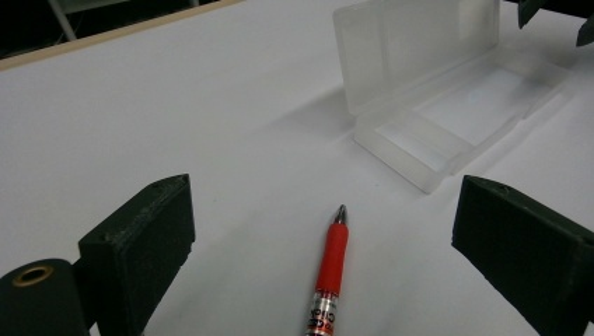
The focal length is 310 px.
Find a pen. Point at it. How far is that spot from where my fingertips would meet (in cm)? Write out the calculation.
Where the fingertips would meet: at (323, 188), depth ~ 11.4 cm
Pen: at (322, 311), depth ~ 13.9 cm
Forward = object depth - fingertip depth = 13.9 - 11.4 = 2.5 cm
Right of the fingertips ~ 0.2 cm
Down from the fingertips ~ 5.8 cm
Total distance = sqrt(forward**2 + right**2 + down**2) = sqrt(2.5**2 + 0.2**2 + 5.8**2) = 6.3 cm
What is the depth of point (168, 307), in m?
0.150
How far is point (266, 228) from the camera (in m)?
0.182
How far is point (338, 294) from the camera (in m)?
0.148
